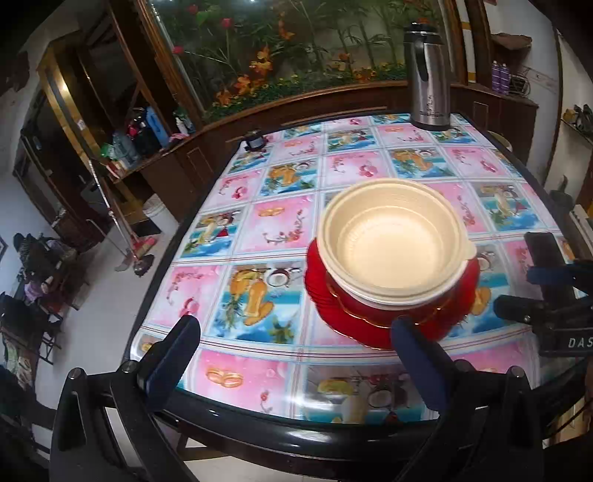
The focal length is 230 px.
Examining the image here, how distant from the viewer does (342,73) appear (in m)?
1.030

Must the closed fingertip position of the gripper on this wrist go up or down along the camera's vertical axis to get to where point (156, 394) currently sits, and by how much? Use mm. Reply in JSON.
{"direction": "down", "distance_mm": 18}

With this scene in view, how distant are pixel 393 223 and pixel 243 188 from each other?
14.89 inches

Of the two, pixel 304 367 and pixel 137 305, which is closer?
pixel 304 367

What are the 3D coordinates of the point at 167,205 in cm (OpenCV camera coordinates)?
(-108.9, -37.3, 169.5)

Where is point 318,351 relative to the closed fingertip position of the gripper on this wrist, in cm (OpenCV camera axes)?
(2.5, 7.8, 10.4)

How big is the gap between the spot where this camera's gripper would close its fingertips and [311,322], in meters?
0.143

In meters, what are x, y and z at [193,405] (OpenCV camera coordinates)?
(-0.131, 0.199, 0.220)

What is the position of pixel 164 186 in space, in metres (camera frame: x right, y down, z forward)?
(-1.036, -0.496, 1.528)

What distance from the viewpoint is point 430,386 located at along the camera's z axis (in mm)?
63

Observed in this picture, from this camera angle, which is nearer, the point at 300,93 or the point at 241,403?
the point at 241,403

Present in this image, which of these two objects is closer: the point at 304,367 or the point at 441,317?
the point at 441,317

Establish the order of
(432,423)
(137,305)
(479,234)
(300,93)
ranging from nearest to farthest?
(432,423) → (479,234) → (300,93) → (137,305)

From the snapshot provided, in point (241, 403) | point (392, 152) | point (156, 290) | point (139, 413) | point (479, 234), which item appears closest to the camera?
point (139, 413)

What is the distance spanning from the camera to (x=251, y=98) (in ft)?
3.897

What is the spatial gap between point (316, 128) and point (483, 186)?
20.16 inches

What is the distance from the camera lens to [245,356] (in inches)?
9.86

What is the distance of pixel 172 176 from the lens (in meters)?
1.455

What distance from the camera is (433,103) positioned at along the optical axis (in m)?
0.423

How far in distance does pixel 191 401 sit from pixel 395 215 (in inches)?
13.63

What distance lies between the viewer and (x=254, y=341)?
26.4 centimetres

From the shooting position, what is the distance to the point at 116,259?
6.728 feet

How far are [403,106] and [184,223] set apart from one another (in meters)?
1.342

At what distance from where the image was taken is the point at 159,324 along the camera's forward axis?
12.62 inches

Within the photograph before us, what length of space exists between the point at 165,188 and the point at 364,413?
186.7cm

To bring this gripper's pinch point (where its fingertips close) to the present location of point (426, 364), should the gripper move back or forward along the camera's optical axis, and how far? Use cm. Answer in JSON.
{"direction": "back", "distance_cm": 6.1}

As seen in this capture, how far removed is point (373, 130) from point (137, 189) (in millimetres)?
2109
